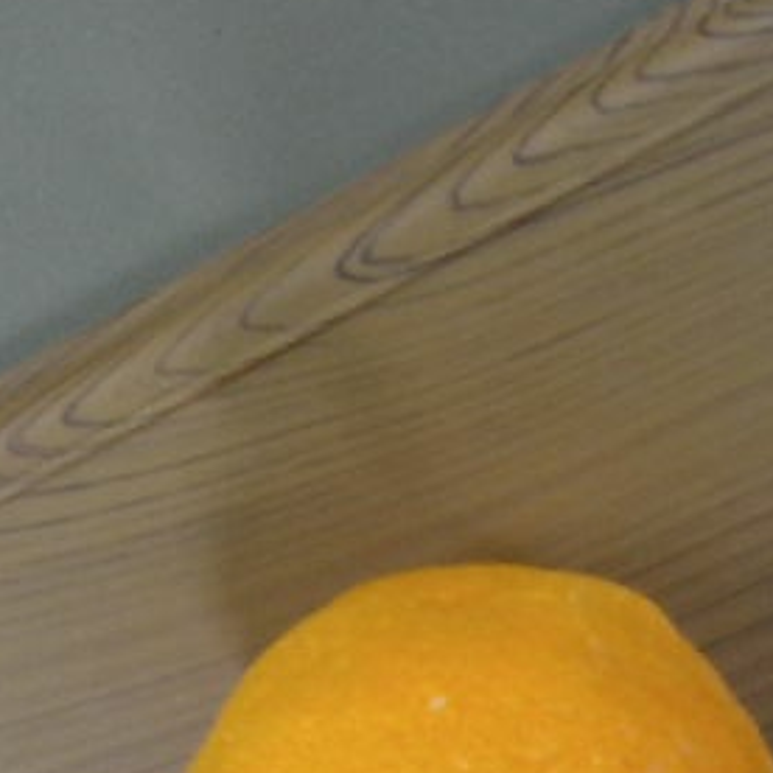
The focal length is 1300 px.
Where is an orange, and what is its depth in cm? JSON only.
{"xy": [485, 729], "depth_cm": 12.6}
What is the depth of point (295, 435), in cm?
17.3
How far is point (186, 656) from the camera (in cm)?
17.5
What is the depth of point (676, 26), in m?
0.173
